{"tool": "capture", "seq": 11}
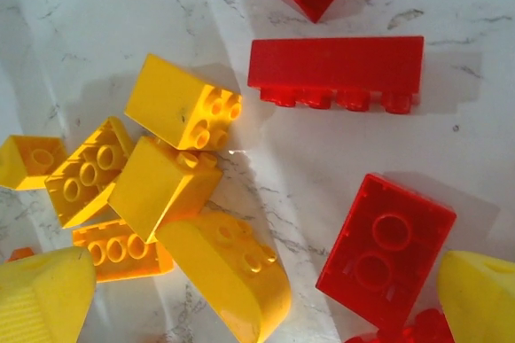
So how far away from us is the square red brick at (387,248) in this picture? approximately 12.2cm
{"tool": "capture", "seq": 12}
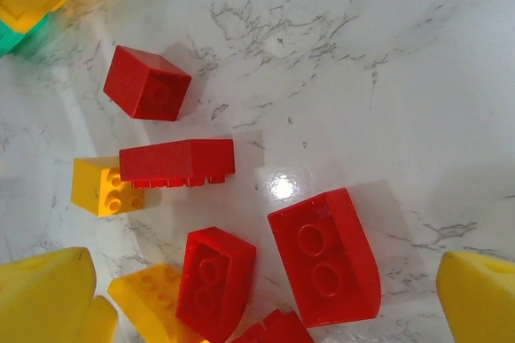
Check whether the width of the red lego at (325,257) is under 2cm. no
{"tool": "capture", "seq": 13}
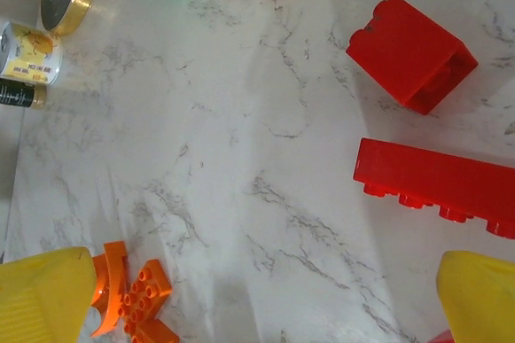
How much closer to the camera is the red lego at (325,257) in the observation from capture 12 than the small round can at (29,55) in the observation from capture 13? 32.2cm
